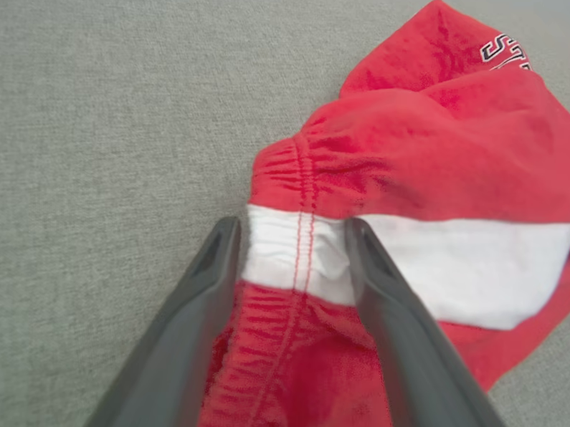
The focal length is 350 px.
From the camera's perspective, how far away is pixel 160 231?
0.14 metres

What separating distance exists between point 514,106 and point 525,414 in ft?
0.47

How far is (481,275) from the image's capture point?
11.2 cm

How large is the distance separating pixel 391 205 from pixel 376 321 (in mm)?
44

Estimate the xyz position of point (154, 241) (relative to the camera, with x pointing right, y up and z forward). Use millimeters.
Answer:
(-51, -11, 143)

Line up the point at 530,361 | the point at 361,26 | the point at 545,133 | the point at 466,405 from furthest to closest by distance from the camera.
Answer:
the point at 361,26
the point at 530,361
the point at 545,133
the point at 466,405

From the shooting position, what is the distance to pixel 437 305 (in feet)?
0.35

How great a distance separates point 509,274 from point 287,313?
76 mm

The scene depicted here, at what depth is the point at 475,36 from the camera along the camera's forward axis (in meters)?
0.19

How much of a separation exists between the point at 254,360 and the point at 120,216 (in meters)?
0.08

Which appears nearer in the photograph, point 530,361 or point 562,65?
point 530,361

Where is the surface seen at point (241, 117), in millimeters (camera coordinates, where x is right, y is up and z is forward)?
(-23, 51, 186)

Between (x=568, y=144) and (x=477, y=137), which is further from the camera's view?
(x=568, y=144)

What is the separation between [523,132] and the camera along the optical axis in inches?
5.39

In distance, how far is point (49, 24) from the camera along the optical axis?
0.621ft

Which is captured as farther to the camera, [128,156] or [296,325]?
[128,156]

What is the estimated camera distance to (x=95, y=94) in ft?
0.56

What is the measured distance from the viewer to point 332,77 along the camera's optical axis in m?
0.22

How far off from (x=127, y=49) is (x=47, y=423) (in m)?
0.17

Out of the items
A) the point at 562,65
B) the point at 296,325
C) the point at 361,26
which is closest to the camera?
the point at 296,325

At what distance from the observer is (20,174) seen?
14.3 centimetres

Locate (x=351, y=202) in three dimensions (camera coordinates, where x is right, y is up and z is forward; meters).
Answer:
(0.020, 0.004, 0.107)

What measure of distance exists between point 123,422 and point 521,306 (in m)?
0.12
